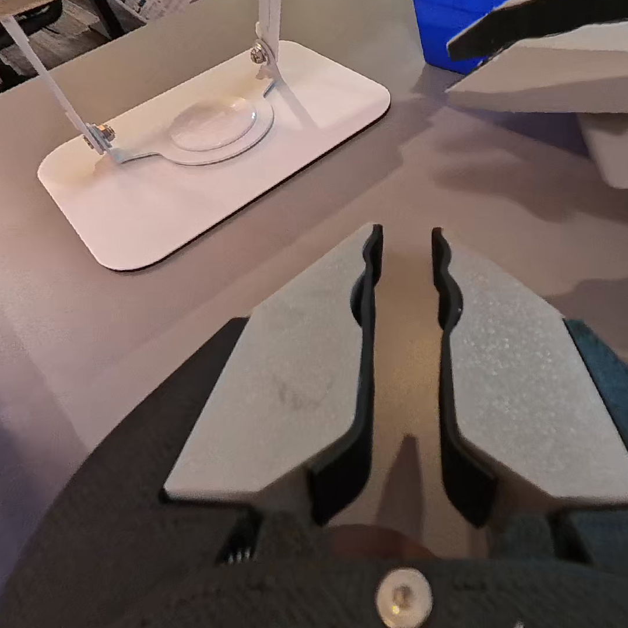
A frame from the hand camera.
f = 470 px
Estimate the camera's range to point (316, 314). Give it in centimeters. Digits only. 9.7
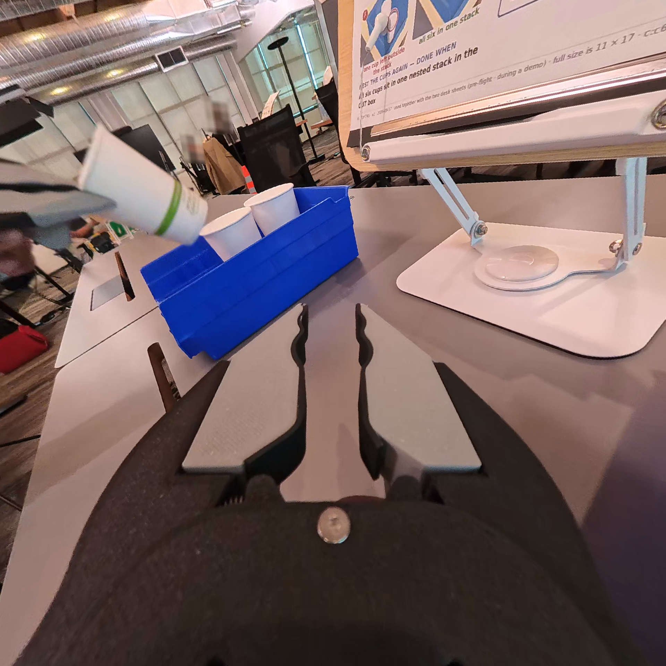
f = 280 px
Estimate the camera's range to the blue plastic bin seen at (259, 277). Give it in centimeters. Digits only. 35.0
